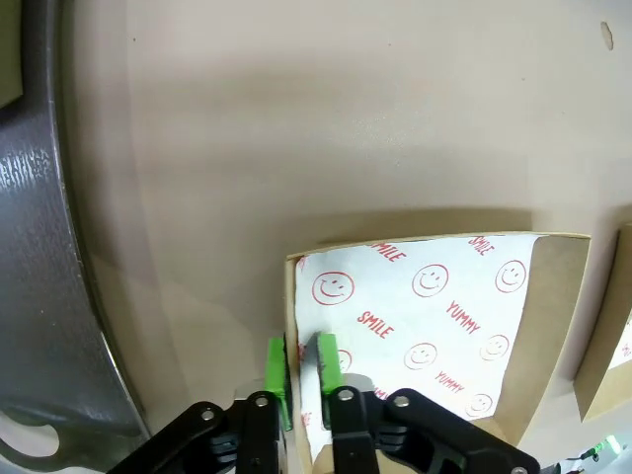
Give the depth of the spot at pixel (600,185) relative to the camera. Answer in meters. Answer: 0.153 m.
Give the depth of the empty paper-lined box at (425,315) relative to the camera. Answer in meters. Answer: 0.163 m.
Give the depth of the dark flat tray at (40,295) relative to the camera. Answer in meters. Answer: 0.152 m.
Give the depth of the spot at pixel (289,232) relative to the camera. Answer in meters. Answer: 0.153 m.
Give the depth of the spot at pixel (75,217) relative to the camera. Answer in meters. Answer: 0.139 m.
Give the depth of the spot at pixel (468,141) relative to the camera. Answer in meters. Answer: 0.143 m.
Determine the distance from the dark flat tray at (40,295) to the empty paper-lined box at (425,315). Answer in meters. Answer: 0.199 m.
How far off is the spot at pixel (403,169) from whoever took this picture? Answer in meters. Answer: 0.146 m.
